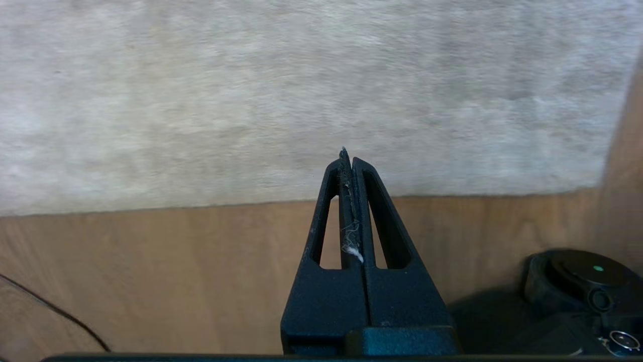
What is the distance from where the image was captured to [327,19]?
393 mm

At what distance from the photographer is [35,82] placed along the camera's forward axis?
17.41 inches

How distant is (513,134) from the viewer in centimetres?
42.7

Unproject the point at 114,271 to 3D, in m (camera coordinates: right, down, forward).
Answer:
(-0.370, 0.148, 0.575)

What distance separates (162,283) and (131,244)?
88 millimetres

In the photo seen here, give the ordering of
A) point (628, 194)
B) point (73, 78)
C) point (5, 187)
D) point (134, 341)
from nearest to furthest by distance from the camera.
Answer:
point (73, 78) < point (628, 194) < point (5, 187) < point (134, 341)

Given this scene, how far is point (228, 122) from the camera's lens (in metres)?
0.45

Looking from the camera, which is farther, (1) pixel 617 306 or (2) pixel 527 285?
(2) pixel 527 285

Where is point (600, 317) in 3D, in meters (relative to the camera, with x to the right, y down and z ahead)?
(0.333, 0.155, 0.389)

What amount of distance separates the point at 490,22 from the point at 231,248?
0.49 metres

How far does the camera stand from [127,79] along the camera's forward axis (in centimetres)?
43.5

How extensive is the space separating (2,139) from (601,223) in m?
0.91

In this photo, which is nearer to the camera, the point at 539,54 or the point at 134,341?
the point at 539,54

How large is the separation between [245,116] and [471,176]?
323 mm

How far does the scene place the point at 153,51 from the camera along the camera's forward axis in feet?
1.38

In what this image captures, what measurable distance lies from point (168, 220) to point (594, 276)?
615 mm

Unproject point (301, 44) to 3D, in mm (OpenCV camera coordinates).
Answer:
(-27, -179, 406)

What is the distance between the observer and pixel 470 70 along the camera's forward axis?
408mm

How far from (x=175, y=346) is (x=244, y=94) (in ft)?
1.69

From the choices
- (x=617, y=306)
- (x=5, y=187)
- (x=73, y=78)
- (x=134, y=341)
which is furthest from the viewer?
(x=134, y=341)

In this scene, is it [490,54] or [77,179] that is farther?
[77,179]

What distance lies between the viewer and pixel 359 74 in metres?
0.42

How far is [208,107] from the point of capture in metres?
0.44
